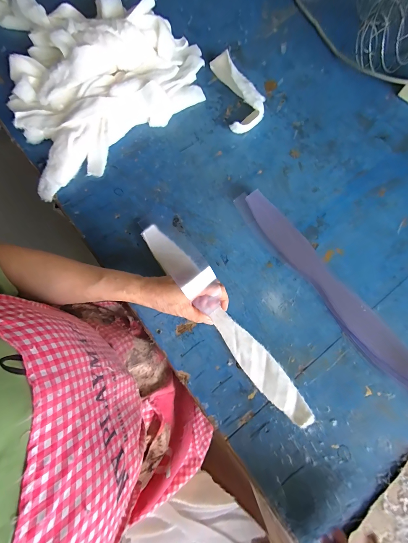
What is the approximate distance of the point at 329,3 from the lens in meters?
0.555

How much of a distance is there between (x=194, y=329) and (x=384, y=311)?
11.81 inches

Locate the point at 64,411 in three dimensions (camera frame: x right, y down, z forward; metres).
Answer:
(-0.108, 0.108, 0.185)

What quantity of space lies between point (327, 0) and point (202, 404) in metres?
0.888

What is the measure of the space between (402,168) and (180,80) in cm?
46.5

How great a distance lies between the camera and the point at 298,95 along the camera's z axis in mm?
491

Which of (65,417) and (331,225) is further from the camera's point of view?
(331,225)

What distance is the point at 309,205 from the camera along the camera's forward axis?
0.430 m

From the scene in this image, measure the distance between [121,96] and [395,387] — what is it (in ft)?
2.152

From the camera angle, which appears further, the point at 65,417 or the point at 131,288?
the point at 131,288

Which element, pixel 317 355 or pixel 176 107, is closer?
pixel 317 355

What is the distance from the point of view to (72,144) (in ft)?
1.383

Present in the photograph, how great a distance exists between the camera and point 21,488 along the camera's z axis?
0.149m

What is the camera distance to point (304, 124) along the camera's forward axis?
0.478m

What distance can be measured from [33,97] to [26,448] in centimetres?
57.8

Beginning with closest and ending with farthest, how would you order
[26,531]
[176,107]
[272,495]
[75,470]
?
[26,531] < [75,470] < [272,495] < [176,107]

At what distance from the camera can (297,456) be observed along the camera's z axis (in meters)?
0.335

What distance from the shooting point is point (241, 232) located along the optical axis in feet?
1.352

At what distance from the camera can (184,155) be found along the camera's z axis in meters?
0.455

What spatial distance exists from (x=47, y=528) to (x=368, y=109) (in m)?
0.737

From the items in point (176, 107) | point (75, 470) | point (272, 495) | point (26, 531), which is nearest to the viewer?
point (26, 531)

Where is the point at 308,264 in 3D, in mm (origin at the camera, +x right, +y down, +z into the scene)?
(175, -12, 404)

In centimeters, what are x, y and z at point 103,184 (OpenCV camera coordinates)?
(-18.4, -15.8, 43.9)
